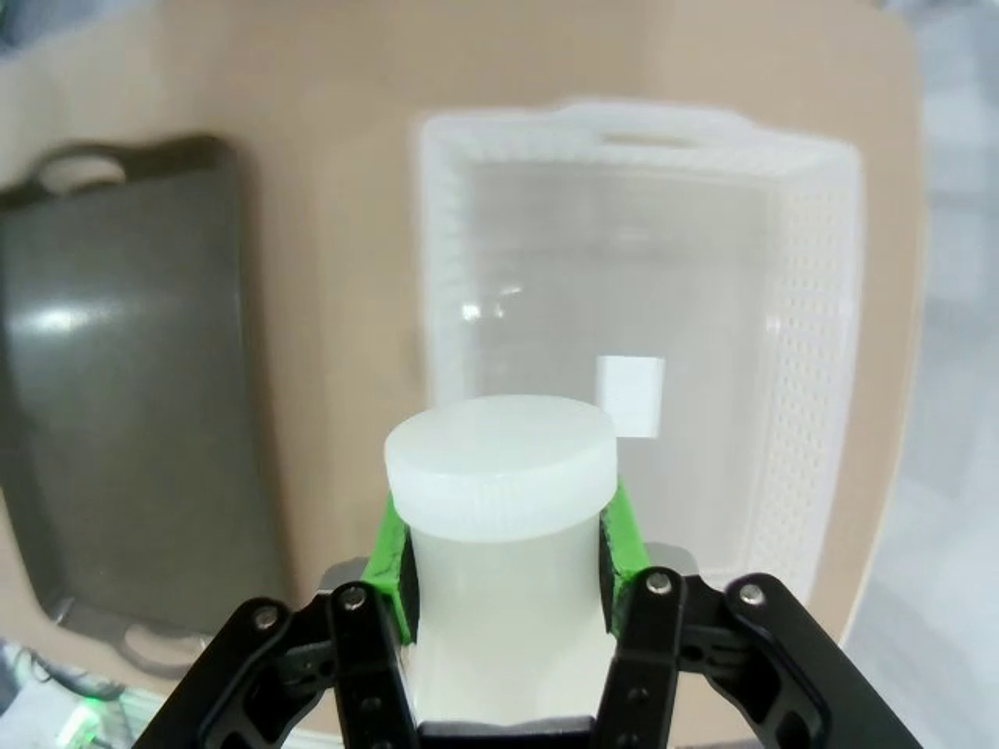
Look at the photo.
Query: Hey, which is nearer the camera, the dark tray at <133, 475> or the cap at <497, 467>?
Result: the cap
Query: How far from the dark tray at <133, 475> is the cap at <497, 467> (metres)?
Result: around 0.369 m
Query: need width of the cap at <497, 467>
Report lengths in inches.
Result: around 2.1 in
